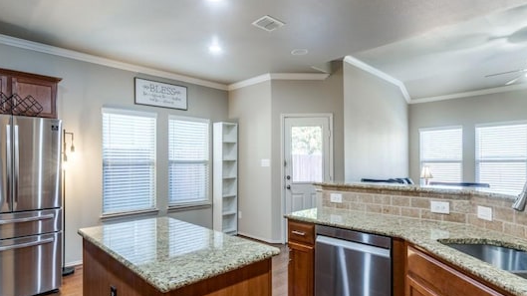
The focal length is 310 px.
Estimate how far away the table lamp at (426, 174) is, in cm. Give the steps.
Endpoints: (426, 165), (426, 185)
True size ≈ 37.8 cm
Size in the image = 185 − 165 = 20 px
Depth = focal length × true size ÷ size in the image = 310 × 37.8 ÷ 20 = 585.9 cm
